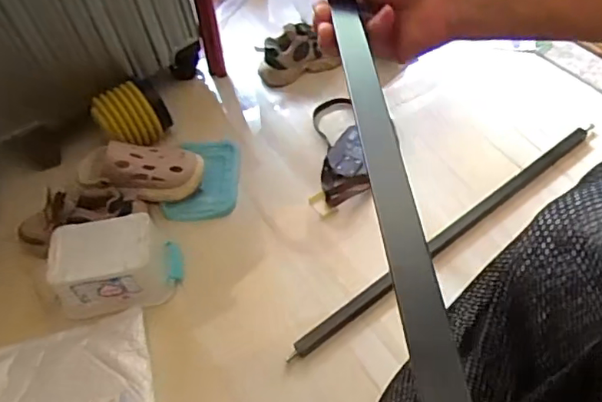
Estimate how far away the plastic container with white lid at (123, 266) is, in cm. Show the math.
Edges: (45, 277), (181, 253)
Real size across the line of sight: about 21.0 cm
Size in the image = sqrt((181 - 45)^2 + (277 - 253)^2) = 138 px
Focal length: about 560 px
Distance = focal length * real size / size in the image = 560 * 21.0 / 138 = 85.2 cm
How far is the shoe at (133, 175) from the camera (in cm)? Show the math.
Edges: (78, 167), (202, 177)
Real size across the line of sight: about 21.7 cm
Size in the image = sqrt((202 - 78)^2 + (177 - 167)^2) = 124 px
Distance = focal length * real size / size in the image = 560 * 21.7 / 124 = 98.0 cm
